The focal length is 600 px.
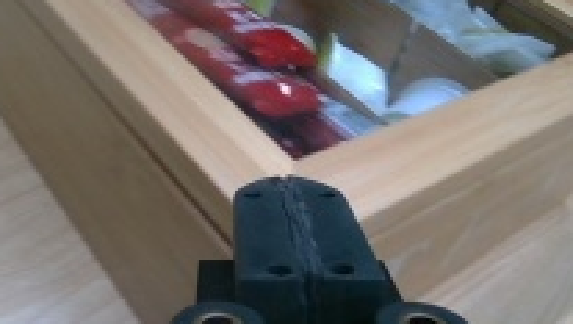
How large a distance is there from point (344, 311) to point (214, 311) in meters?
0.02

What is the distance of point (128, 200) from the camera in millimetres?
188

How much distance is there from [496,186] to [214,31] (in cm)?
11.3

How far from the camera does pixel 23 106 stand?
0.781ft

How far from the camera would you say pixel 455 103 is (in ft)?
0.66

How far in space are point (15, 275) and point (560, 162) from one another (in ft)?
0.72

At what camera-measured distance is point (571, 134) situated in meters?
0.24

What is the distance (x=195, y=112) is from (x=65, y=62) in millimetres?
57

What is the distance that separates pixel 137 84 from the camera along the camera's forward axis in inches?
6.68

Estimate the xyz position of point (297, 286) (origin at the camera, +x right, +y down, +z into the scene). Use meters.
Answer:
(0.001, 0.016, 0.079)

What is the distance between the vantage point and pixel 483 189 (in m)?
0.20

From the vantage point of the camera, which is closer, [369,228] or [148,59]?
[369,228]

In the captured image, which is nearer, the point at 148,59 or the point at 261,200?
the point at 261,200

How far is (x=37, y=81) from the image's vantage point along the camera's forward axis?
21.9 cm

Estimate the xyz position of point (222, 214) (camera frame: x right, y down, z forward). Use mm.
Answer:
(-16, 13, 146)

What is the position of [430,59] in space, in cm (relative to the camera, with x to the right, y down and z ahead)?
(6.2, -4.4, 27.1)

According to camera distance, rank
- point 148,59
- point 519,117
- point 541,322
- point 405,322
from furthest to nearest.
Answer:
point 541,322 → point 519,117 → point 148,59 → point 405,322

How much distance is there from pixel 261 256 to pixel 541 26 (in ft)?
0.78

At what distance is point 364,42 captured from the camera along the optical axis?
0.962 ft

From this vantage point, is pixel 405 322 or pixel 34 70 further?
pixel 34 70

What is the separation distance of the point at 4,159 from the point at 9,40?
53 millimetres

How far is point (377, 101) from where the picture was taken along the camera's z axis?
0.27 m

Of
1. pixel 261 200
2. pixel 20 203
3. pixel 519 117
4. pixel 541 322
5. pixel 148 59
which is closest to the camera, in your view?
pixel 261 200
